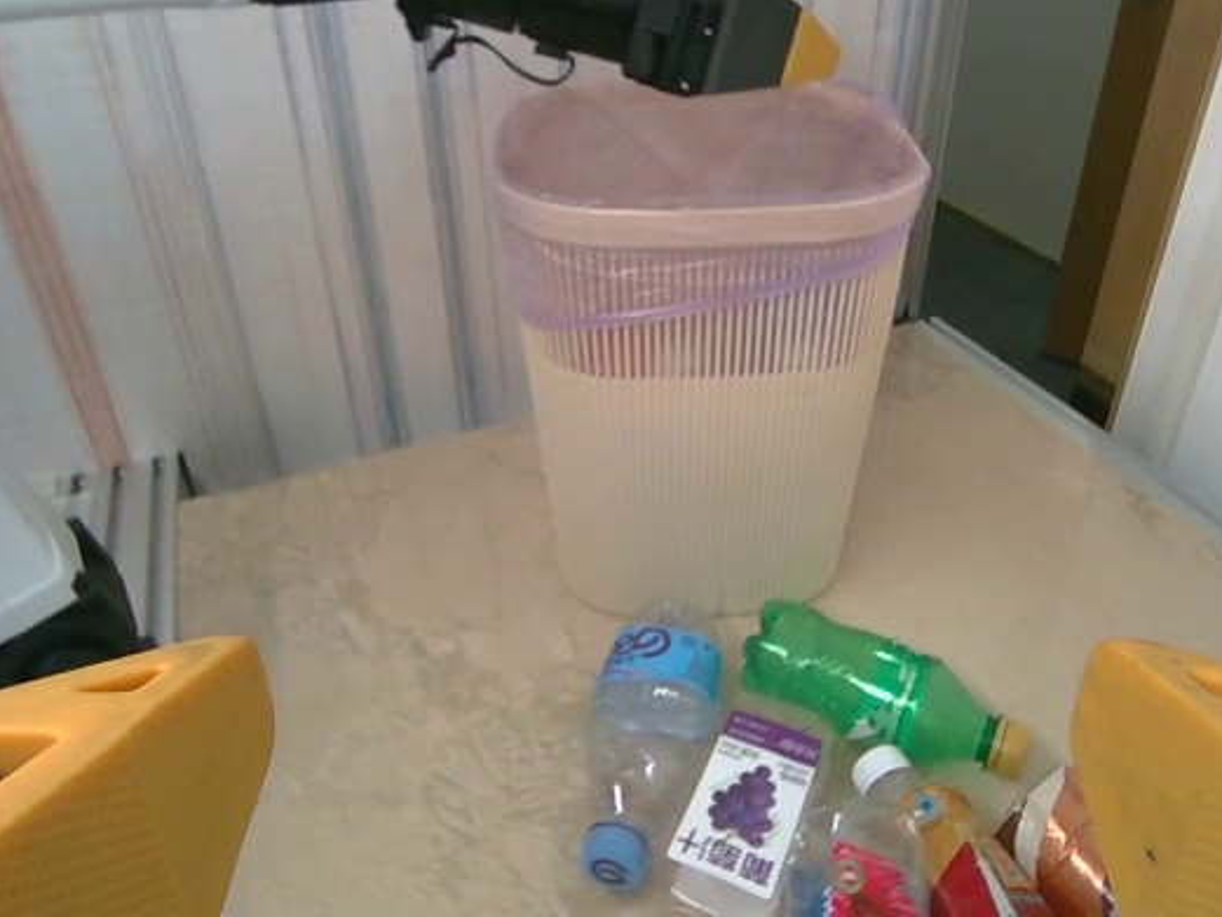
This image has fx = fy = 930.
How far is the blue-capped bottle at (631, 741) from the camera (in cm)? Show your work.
True size ≈ 6.1 cm
Opposite edges: (592, 728), (697, 763)
Size in pixels = √((697 − 592)² + (763 − 728)²) = 111 px
Distance from the camera = focal length × true size / size in pixels = 930 × 6.1 / 111 = 51.1 cm
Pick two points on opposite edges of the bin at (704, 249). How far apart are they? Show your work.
True size ≈ 20.2 cm
Opposite edges: (525, 351), (882, 347)
Size in pixels = √((882 − 525)² + (351 − 347)²) = 357 px
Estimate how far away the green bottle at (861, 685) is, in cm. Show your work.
True size ≈ 16.0 cm
Opposite edges: (749, 640), (1028, 752)
Size in pixels = √((1028 − 749)² + (752 − 640)²) = 301 px
Distance from the camera = focal length × true size / size in pixels = 930 × 16.0 / 301 = 49.4 cm
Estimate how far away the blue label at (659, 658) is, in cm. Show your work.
True size ≈ 6.4 cm
Opposite edges: (614, 649), (721, 671)
Size in pixels = √((721 − 614)² + (671 − 649)²) = 109 px
Distance from the camera = focal length × true size / size in pixels = 930 × 6.4 / 109 = 54.6 cm
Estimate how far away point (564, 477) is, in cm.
56.6
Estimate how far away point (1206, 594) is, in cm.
63.8
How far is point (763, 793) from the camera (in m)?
0.465
